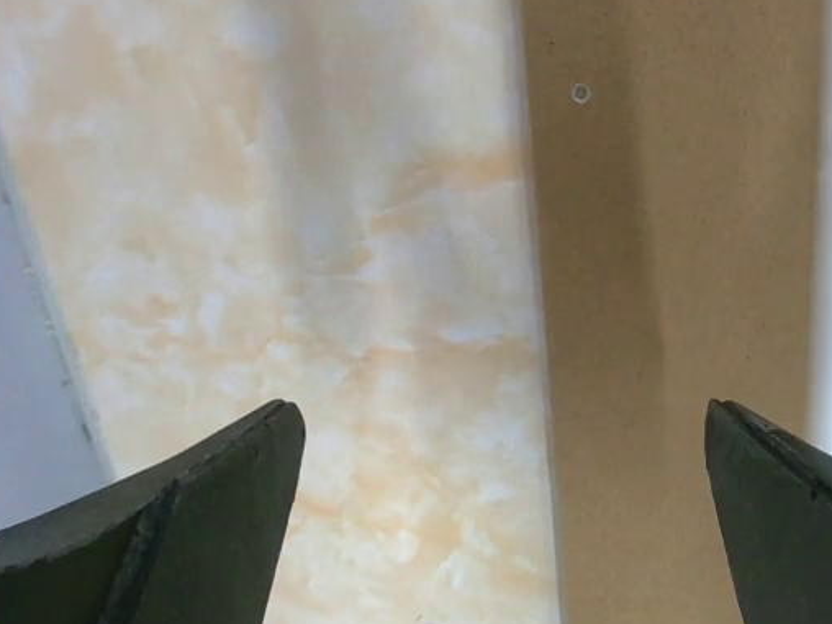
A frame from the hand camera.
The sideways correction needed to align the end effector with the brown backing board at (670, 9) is 36 millimeters to the right.
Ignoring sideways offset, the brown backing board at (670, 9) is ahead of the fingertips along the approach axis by 66 millimeters.
